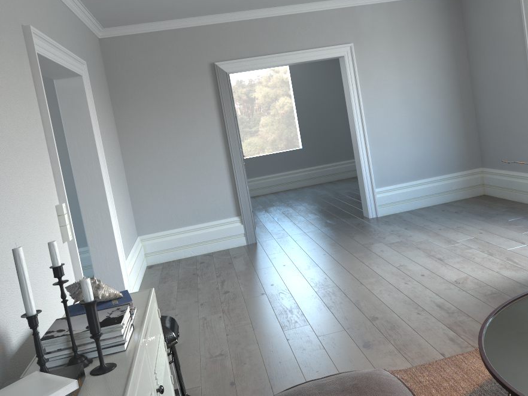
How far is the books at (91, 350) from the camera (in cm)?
188.0
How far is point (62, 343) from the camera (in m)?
1.867
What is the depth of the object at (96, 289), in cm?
209.1
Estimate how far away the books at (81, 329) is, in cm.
187.8
